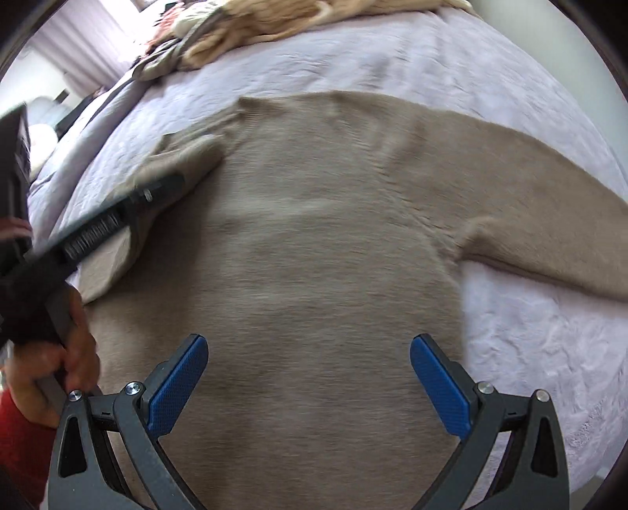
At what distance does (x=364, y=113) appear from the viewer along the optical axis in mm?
179

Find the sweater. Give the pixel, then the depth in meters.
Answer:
[314, 235], 0.157 meters

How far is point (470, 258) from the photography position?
0.407 ft

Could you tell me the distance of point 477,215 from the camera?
5.12 inches

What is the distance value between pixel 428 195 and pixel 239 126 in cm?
19.1

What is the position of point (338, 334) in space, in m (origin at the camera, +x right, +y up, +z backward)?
(0.017, -0.038, -0.132)

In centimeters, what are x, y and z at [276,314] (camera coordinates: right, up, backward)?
(-1.9, -2.9, -14.4)

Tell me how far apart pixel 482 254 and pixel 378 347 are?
86mm

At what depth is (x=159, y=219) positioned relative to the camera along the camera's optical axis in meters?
0.200

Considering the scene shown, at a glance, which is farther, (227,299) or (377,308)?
(227,299)

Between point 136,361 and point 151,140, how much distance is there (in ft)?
1.002

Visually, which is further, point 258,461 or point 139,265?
point 139,265

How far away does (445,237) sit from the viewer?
132 mm

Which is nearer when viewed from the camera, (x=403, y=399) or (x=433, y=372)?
(x=433, y=372)

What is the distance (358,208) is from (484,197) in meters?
0.095

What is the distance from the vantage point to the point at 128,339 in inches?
6.75

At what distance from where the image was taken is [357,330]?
130 millimetres

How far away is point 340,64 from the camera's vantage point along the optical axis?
207 millimetres
